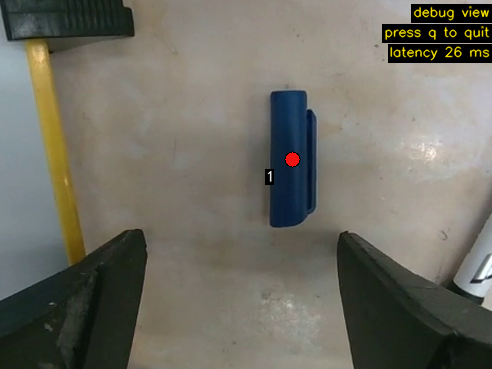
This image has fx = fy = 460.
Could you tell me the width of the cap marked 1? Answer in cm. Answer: I'd put it at 1.5 cm.
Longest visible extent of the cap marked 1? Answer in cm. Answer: I'd say 4.2 cm.
